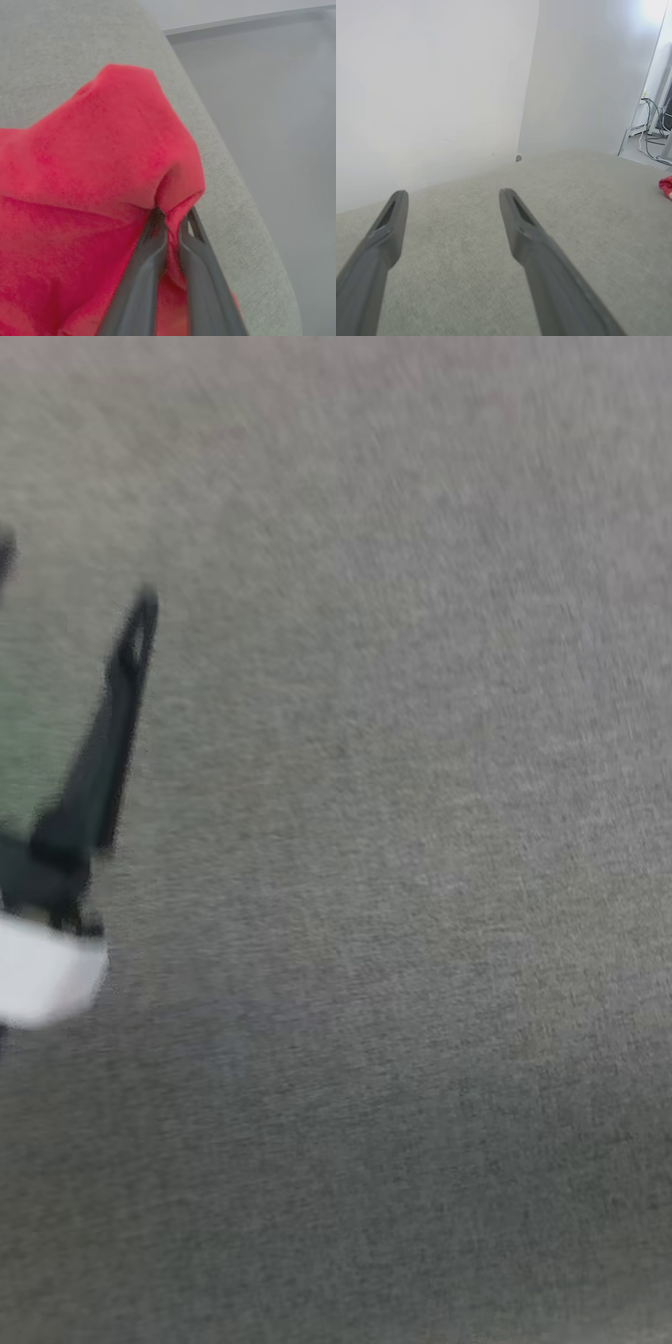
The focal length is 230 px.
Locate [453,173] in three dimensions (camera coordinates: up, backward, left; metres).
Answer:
(-0.013, -0.580, 0.129)

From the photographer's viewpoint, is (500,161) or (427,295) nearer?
(427,295)

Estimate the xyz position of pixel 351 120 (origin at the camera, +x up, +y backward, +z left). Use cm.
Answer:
(8.5, -36.1, 26.7)

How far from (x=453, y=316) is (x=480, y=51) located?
0.51 metres

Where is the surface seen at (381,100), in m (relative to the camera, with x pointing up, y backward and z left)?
(0.125, -0.387, 0.224)

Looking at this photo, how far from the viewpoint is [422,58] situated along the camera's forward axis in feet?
1.36

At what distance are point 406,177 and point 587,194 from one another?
352mm

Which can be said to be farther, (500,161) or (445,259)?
(500,161)

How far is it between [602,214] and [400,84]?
388 mm

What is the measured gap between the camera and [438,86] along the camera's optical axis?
46.4 centimetres

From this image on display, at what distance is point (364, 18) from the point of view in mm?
315

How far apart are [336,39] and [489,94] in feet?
1.16

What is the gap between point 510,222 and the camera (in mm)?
89

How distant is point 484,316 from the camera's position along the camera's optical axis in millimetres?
172

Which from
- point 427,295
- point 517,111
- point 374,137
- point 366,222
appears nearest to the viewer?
point 427,295

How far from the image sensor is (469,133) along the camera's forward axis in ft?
1.88

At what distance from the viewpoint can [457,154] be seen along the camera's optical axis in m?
0.57

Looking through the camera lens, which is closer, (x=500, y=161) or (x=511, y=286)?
(x=511, y=286)

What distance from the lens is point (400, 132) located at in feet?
1.43

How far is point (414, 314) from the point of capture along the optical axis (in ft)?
0.53

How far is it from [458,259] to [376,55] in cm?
35.3

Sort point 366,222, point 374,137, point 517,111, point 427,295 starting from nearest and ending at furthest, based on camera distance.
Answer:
1. point 427,295
2. point 366,222
3. point 374,137
4. point 517,111

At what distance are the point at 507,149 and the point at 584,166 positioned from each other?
0.964ft
